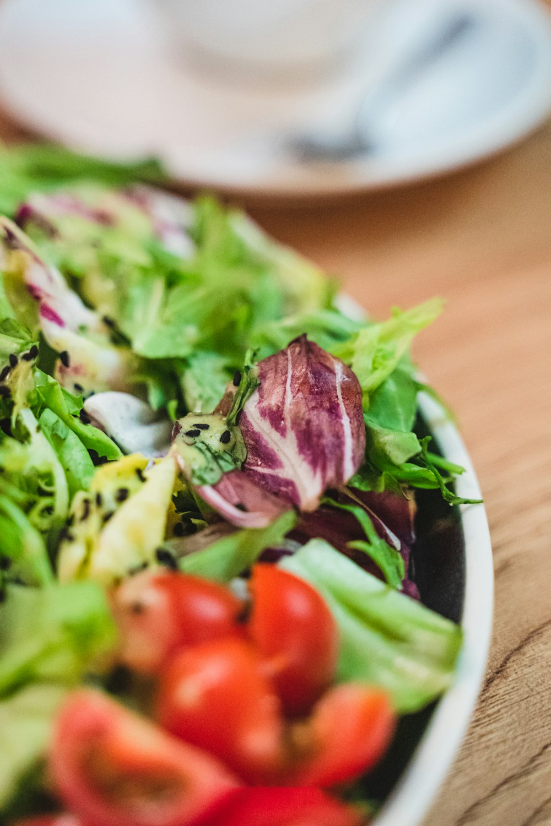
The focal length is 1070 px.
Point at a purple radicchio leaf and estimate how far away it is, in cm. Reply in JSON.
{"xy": [295, 434], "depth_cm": 23.1}
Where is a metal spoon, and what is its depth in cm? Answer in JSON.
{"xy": [382, 95], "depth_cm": 48.7}
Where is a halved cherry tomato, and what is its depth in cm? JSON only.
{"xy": [293, 635], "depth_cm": 19.2}
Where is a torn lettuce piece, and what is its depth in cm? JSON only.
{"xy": [381, 629], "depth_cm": 20.5}
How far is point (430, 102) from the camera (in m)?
0.491
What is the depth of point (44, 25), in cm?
54.4
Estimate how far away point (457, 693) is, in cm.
19.7
